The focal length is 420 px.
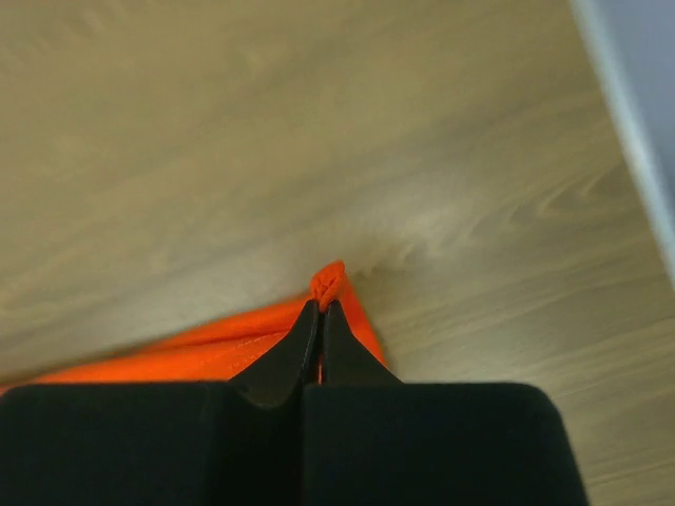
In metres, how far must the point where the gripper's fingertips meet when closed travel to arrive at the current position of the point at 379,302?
0.139

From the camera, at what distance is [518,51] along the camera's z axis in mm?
276

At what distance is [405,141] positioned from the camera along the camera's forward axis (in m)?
0.284

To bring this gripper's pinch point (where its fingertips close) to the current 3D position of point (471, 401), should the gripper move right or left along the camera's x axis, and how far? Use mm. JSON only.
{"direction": "right", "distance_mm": 17}

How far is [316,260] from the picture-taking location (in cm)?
28.9

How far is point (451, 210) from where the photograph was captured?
27.9 cm

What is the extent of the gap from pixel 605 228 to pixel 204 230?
0.274 meters

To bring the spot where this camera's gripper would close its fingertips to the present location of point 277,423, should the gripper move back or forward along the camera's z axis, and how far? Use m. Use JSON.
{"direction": "back", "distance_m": 0.103}

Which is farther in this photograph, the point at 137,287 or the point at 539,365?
the point at 137,287

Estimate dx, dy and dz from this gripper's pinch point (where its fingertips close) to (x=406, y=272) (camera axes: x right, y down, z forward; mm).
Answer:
(51, -8, 133)

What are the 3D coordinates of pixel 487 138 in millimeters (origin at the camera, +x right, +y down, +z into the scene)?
(99, -78, 277)

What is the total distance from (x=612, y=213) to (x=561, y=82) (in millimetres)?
93

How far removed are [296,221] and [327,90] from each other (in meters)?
0.095

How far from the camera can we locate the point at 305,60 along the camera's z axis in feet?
0.963

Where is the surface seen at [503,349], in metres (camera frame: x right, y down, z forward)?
(0.108, 0.062, 0.273)

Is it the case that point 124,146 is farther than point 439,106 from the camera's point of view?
Yes

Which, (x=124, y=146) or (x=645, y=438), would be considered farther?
(x=124, y=146)

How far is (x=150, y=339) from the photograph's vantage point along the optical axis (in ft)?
0.992

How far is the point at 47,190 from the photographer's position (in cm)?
31.5

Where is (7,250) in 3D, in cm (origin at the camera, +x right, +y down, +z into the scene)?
(-25.9, -0.4, 31.8)

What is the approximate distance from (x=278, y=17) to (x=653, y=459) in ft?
1.279

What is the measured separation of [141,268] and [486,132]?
26.3 cm

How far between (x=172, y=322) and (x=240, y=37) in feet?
0.701

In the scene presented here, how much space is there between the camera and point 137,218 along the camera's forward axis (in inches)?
12.04

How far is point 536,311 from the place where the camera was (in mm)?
271
